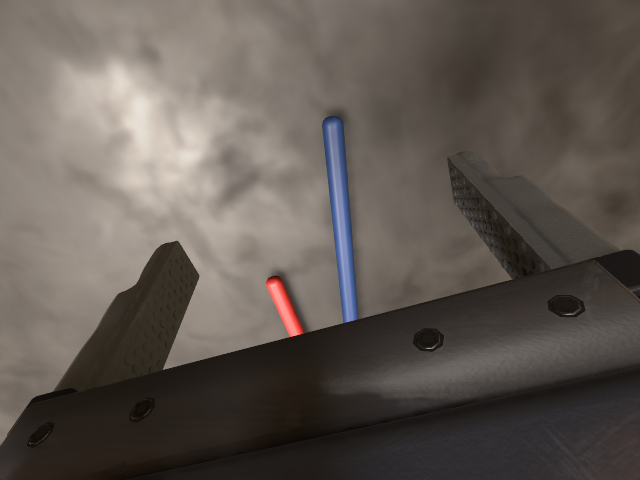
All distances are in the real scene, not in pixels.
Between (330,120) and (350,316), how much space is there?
0.389 feet

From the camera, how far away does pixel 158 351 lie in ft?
0.409

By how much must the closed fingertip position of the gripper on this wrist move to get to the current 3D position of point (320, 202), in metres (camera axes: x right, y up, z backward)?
(0.003, 0.012, -0.047)

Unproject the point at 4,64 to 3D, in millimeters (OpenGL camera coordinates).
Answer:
(-136, 75, -165)

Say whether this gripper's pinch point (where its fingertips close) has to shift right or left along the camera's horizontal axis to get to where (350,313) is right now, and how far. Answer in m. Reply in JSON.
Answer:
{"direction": "right", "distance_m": 0.021}

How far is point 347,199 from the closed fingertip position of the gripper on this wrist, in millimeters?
45

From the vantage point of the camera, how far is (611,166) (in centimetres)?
19.8

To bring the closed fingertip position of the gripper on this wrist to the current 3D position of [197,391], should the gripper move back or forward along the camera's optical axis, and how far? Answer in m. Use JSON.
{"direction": "back", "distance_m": 0.089}

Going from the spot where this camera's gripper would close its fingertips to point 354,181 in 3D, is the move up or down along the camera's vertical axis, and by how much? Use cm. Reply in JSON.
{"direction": "up", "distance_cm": 2.2}

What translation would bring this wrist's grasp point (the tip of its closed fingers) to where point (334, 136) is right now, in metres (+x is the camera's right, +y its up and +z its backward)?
(0.009, 0.040, -0.021)

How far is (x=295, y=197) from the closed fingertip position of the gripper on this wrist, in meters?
0.049

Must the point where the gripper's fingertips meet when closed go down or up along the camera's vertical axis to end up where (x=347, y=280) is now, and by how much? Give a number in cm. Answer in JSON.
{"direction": "down", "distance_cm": 3.1}

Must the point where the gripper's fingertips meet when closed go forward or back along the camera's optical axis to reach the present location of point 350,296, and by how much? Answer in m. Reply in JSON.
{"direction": "forward", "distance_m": 0.071}

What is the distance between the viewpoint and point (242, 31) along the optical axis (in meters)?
0.161

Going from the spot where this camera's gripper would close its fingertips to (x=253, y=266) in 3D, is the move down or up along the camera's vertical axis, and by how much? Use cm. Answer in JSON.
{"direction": "down", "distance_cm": 2.3}

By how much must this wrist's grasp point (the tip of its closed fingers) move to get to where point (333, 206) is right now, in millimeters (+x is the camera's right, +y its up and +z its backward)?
(10, 9, -41)

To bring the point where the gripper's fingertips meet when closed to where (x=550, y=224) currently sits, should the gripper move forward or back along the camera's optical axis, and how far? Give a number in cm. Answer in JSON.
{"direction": "back", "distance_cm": 6.4}

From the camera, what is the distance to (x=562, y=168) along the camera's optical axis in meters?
0.197
